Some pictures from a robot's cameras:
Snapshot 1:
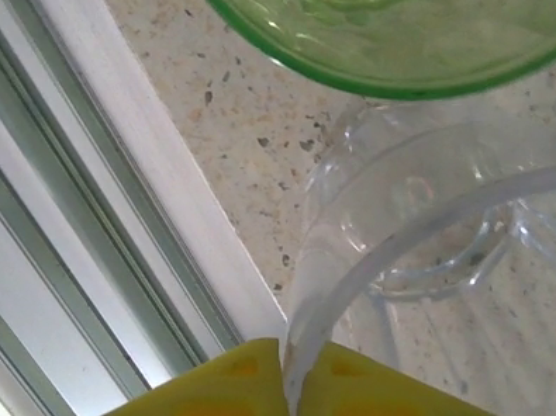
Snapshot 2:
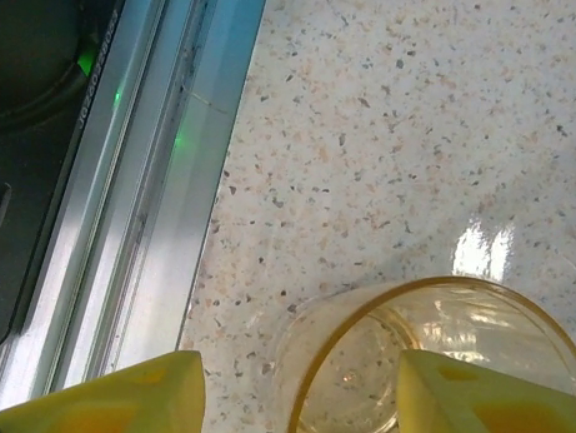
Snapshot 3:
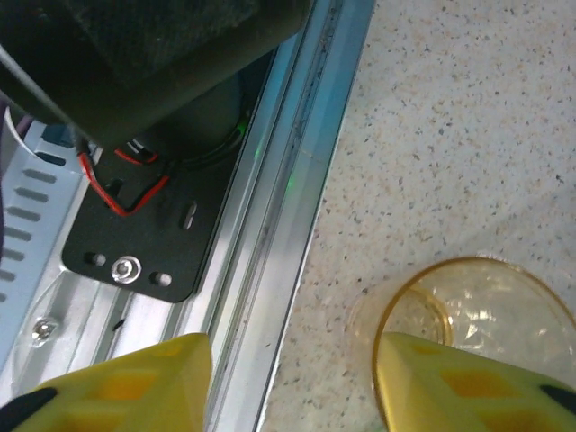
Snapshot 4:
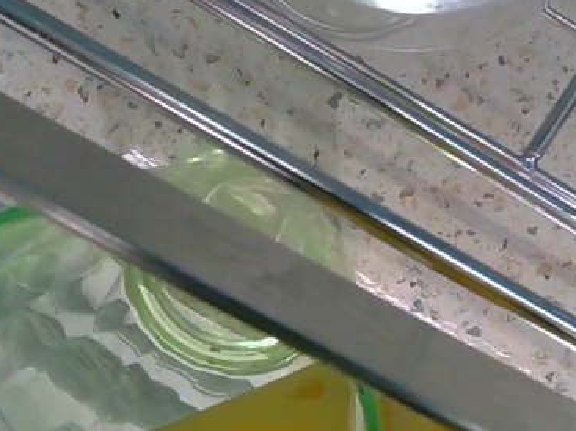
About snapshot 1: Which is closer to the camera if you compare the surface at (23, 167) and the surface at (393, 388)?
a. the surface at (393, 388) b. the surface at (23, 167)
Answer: a
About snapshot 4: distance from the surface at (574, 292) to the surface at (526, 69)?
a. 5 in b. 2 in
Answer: b
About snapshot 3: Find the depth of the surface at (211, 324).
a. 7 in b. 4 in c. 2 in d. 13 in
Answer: a
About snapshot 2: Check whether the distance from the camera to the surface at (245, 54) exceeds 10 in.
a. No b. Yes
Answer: a
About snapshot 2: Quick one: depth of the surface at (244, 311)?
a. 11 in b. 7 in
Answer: b
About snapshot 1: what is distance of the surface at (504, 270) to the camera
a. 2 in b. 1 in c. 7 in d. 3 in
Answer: c
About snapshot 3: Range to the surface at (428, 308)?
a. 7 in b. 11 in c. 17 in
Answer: a
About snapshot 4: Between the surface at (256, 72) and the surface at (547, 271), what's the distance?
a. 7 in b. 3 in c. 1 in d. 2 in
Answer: b
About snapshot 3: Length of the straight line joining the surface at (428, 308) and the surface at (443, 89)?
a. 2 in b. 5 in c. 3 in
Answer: b
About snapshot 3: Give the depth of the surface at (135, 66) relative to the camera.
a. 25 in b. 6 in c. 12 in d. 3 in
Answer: d
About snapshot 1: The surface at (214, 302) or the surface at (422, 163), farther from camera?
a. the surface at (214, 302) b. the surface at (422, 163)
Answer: a
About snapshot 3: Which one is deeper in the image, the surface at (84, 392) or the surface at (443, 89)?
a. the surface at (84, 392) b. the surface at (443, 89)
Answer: b
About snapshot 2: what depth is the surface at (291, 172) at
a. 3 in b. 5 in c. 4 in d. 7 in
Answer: d
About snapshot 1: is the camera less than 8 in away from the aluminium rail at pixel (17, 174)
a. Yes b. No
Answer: a
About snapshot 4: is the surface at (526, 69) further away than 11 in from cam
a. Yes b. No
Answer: b
